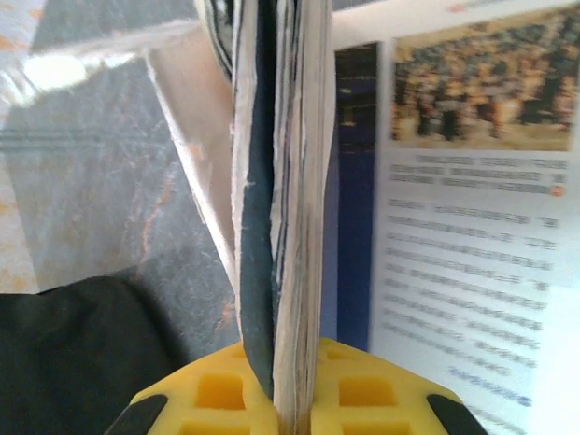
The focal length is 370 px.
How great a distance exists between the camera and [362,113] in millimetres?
150

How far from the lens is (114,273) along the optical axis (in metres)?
0.37

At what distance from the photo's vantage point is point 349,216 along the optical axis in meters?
0.16

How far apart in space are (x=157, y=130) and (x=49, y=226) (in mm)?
350

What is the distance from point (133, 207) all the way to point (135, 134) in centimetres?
6.4

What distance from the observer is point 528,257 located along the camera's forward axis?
0.386 ft

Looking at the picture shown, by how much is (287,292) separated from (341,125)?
0.11 meters

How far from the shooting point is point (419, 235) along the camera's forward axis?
0.14 meters

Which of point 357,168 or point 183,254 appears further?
point 183,254

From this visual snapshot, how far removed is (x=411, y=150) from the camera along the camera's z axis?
13.9 centimetres

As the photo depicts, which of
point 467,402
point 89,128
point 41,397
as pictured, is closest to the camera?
point 467,402

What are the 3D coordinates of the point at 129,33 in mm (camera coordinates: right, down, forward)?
(-120, -138, 271)

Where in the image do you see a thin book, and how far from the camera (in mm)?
(301, 183), 61 mm

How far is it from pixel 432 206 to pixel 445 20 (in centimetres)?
6.5

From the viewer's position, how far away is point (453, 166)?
12.9cm

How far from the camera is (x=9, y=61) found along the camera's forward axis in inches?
18.78

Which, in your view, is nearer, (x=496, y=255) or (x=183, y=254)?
(x=496, y=255)

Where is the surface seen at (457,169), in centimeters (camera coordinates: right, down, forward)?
(5.9, -1.7, 12.9)
